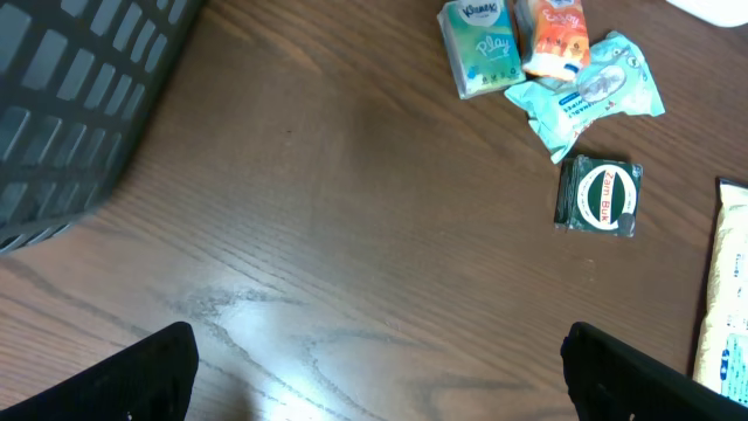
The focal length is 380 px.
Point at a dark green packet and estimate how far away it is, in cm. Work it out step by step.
Position in the image: (601, 181)
Edges: (558, 189), (637, 201)
Span in the image = √((637 - 558)² + (201 - 189)²) = 80 px
Physical span ≈ 6.6 cm
Distance from the camera = focal length × physical span / span in the image = 380 × 6.6 / 80 = 31.4 cm
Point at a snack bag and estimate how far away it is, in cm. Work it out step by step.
Position in the image: (552, 22)
Edges: (523, 42), (587, 37)
Span in the image = √((587 - 523)² + (42 - 37)²) = 64 px
Physical span ≈ 4.7 cm
Distance from the camera = focal length × physical span / span in the image = 380 × 4.7 / 64 = 27.9 cm
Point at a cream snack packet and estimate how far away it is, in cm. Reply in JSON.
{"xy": [720, 373], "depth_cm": 34.6}
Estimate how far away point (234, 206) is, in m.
0.309
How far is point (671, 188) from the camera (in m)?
0.356
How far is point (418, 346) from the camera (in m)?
0.331
